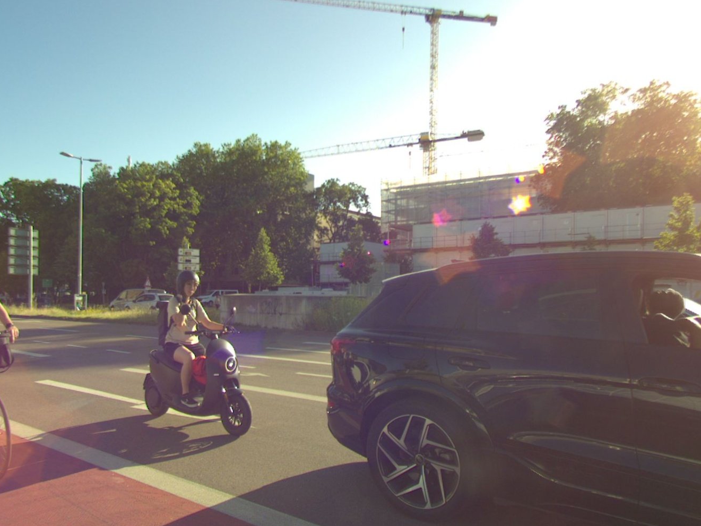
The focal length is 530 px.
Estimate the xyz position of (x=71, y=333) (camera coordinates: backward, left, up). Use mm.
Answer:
(-17829, 10008, -2425)

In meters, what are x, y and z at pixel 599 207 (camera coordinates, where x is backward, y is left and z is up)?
(-57.32, -24.87, 5.37)

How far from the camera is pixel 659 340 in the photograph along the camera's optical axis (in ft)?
9.30

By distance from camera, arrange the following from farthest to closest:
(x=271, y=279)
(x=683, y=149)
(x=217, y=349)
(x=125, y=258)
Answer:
1. (x=125, y=258)
2. (x=683, y=149)
3. (x=271, y=279)
4. (x=217, y=349)

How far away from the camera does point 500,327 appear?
10.6ft

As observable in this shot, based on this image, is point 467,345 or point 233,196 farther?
point 233,196

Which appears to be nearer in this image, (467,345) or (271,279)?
(467,345)

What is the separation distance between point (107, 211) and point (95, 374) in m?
60.5

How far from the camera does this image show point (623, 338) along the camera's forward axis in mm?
2971

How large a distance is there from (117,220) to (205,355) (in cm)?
6132

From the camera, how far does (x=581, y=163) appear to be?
5576cm

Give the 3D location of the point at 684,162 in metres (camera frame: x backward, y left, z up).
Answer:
(-49.81, -28.36, 8.35)

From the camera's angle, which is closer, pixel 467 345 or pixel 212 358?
pixel 467 345

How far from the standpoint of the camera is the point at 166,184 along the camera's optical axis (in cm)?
6326

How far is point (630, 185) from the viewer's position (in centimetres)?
5226

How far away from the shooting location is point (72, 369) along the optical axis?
9.55m

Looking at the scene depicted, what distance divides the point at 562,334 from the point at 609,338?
0.23m

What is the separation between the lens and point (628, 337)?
2973mm

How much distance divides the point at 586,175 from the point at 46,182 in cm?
6879

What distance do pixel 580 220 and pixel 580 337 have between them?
48215mm

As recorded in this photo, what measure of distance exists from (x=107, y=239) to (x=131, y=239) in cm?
283

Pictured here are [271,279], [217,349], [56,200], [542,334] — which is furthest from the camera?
[56,200]

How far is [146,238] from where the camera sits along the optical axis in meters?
62.0
